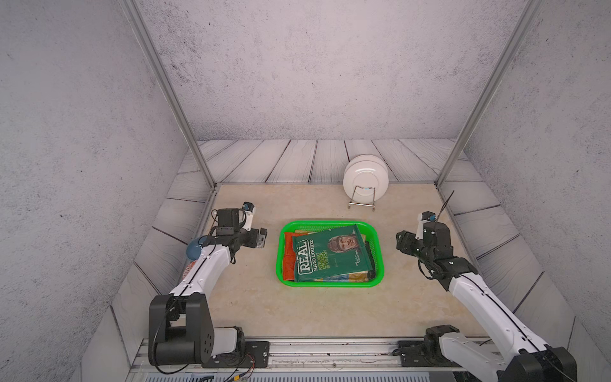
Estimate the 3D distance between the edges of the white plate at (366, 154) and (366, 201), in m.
0.213
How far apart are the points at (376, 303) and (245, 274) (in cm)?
49.7
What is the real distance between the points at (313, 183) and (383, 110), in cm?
49.0
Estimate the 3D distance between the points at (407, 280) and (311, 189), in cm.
60.0
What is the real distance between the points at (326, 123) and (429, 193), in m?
0.638
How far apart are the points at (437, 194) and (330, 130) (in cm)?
63.0
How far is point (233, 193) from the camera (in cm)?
122.5
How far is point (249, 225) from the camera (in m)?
0.795
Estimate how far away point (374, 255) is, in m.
0.889
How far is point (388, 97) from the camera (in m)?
0.935
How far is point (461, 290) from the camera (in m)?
0.534
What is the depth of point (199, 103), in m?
0.948
